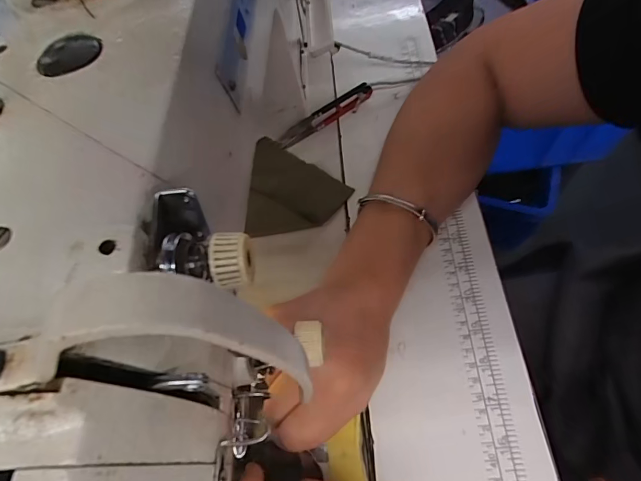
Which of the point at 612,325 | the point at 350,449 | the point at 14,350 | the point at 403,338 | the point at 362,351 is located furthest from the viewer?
the point at 612,325

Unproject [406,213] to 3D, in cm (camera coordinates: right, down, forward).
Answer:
(6.0, -1.9, 28.5)

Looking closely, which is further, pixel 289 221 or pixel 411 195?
pixel 289 221

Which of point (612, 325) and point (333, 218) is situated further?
point (612, 325)

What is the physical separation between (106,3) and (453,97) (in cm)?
23.2

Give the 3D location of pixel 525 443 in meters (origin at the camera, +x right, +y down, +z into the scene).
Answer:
(0.131, 0.129, 0.260)

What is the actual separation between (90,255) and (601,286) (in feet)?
1.534

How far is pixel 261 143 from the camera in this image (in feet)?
1.269

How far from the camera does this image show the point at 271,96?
34.4 cm

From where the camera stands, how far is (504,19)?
30.6 cm

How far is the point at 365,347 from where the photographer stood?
9.42 inches

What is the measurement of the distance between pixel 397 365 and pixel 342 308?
0.079 m

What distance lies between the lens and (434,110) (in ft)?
0.973

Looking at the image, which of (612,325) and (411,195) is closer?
(411,195)

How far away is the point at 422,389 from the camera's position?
28.1cm

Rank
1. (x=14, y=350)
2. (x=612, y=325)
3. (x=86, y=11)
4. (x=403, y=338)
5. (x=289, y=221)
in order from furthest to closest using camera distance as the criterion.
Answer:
(x=612, y=325)
(x=289, y=221)
(x=403, y=338)
(x=86, y=11)
(x=14, y=350)

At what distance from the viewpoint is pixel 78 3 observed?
0.488 ft

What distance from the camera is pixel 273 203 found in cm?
36.1

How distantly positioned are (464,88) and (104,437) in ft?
0.991

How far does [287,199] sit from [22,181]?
0.256m

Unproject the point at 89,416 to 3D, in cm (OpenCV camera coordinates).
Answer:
(-5.0, 3.8, 8.8)

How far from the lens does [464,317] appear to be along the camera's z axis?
0.303 meters

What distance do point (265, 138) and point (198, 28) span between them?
228 millimetres
